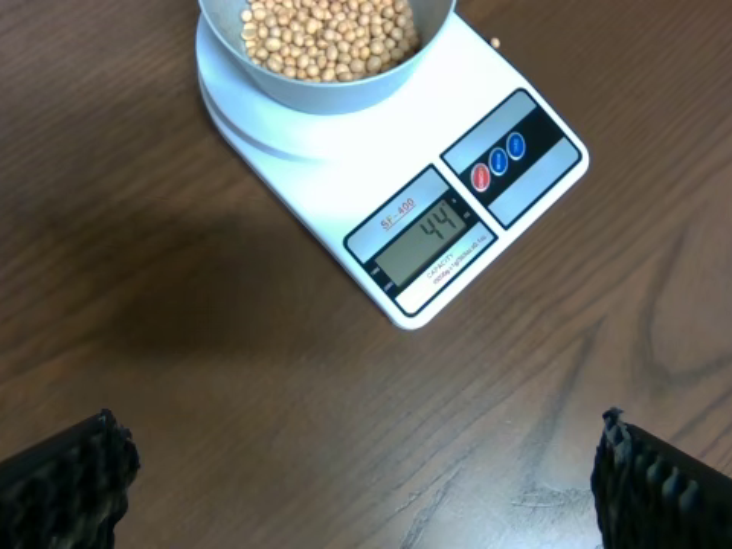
To grab the scale at x=532, y=183, do I steer left or right?
A: right
B: left
A
To grab the display at x=430, y=240, do I steer left or right?
A: left
B: right
B
Along the direction of approach, how far does the scale at x=532, y=183 lie ahead of the tips?
A: 20.2 centimeters
B: 37.7 centimeters
A
If we only count the gripper's forward direction, how far is the display at x=430, y=240 from the fingertips?
A: 11.7 centimeters
B: 5.1 centimeters
C: 7.7 centimeters
D: 17.7 centimeters
D
